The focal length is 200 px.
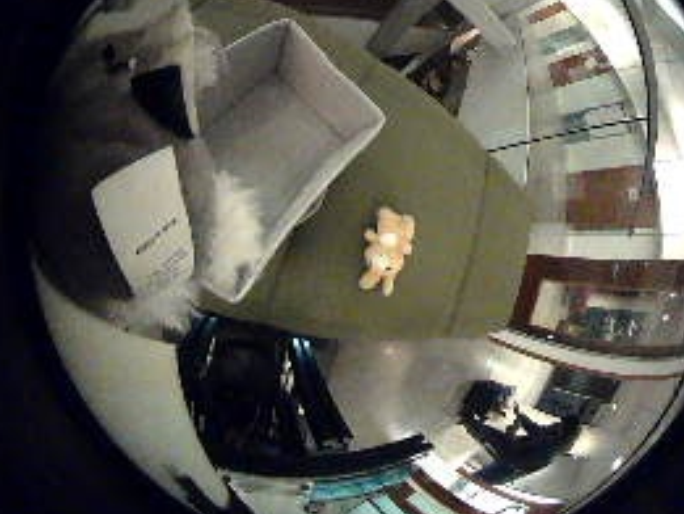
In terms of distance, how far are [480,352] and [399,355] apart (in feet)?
3.438

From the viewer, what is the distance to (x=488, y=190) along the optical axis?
0.570 metres

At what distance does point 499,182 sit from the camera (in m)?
0.590

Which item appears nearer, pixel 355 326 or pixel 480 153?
pixel 355 326

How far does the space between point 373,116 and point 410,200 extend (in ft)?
0.862

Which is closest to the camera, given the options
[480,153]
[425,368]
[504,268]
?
[480,153]

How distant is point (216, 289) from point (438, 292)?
558mm

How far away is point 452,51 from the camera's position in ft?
8.256

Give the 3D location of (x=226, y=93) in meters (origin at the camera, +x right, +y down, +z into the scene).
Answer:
(-0.213, -0.251, 0.233)

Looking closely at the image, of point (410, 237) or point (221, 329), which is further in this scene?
point (221, 329)

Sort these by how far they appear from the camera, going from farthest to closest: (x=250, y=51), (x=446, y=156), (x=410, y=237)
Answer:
(x=446, y=156) > (x=410, y=237) > (x=250, y=51)

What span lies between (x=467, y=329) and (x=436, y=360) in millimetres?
841

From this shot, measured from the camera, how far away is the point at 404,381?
123.1 cm

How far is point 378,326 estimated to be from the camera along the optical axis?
1.668ft

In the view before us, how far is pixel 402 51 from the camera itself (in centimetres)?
272.5

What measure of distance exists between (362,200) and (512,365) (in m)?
3.142

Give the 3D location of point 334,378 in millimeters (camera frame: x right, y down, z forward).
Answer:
(-68, 684, 1049)

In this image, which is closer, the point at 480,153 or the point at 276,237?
the point at 276,237

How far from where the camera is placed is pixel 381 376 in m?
1.152

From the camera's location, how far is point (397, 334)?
0.536 metres

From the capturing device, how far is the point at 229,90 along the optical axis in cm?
23.1

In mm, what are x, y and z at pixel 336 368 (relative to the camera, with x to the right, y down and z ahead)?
(-49, 612, 1042)
